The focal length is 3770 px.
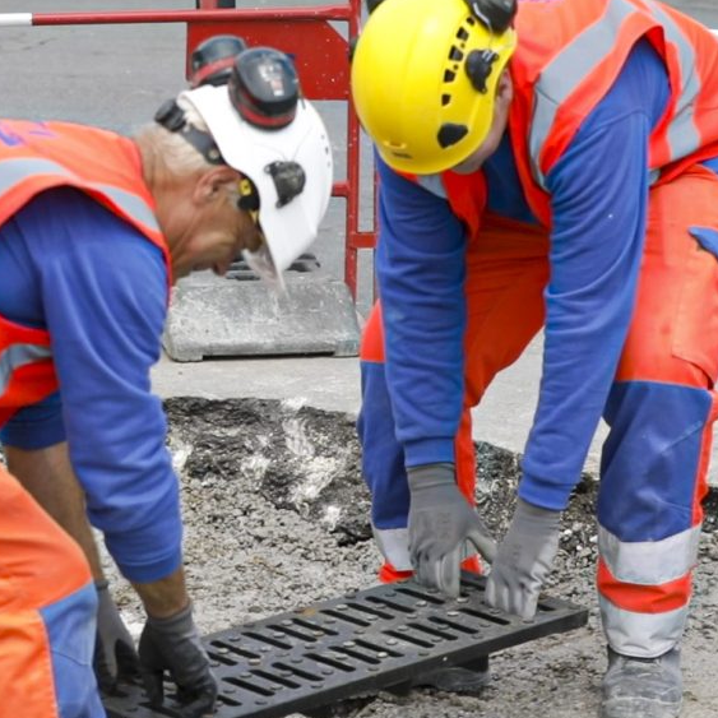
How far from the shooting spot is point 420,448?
7795mm

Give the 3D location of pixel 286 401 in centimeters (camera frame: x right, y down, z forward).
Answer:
(-20, 12, 1035)

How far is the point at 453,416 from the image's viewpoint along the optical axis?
779cm

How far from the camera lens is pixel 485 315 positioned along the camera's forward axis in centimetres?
820

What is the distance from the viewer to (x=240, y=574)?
9.84 metres

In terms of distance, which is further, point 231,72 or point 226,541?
point 226,541

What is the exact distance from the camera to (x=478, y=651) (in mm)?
7353

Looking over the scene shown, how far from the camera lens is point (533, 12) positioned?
730cm

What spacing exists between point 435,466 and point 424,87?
1.21 meters

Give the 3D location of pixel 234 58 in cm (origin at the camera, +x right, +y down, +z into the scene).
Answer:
(-21, -50, 625)

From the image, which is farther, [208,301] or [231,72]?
[208,301]

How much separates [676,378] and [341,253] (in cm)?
606

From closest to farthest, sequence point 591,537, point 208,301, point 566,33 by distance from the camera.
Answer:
point 566,33
point 591,537
point 208,301

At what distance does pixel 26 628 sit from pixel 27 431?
1.05 meters

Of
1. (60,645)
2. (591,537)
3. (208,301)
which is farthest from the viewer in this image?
(208,301)

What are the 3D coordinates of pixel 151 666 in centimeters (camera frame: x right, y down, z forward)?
(-37, 55, 671)

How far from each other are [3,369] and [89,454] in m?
0.25

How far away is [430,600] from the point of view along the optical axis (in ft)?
25.9

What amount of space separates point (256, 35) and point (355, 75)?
163 inches

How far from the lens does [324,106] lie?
1758cm

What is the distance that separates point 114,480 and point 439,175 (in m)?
1.79

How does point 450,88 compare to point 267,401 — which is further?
point 267,401

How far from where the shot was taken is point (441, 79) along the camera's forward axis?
6831 millimetres
